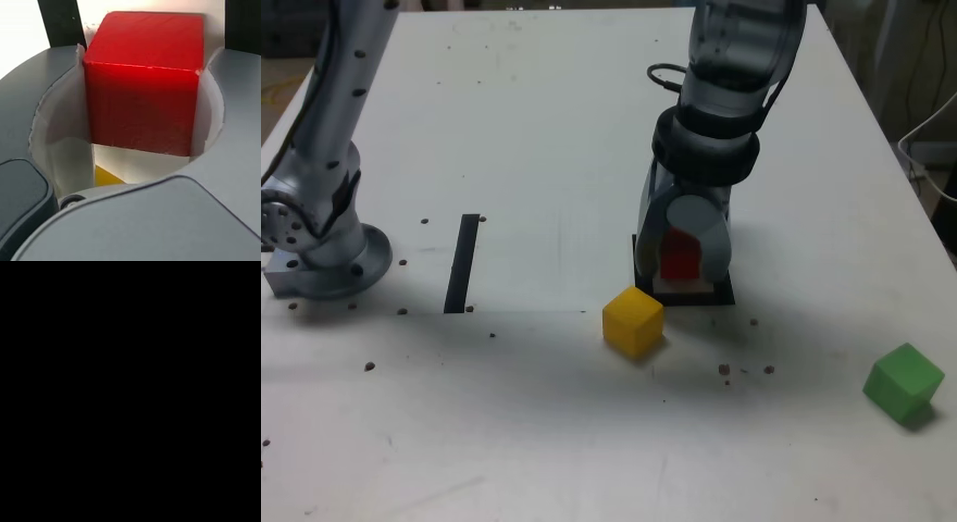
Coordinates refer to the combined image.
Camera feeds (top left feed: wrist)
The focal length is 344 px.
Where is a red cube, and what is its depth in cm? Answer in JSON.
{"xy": [146, 76], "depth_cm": 11.6}
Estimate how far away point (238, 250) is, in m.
0.053
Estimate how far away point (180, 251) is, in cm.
5.4
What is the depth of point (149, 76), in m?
0.115
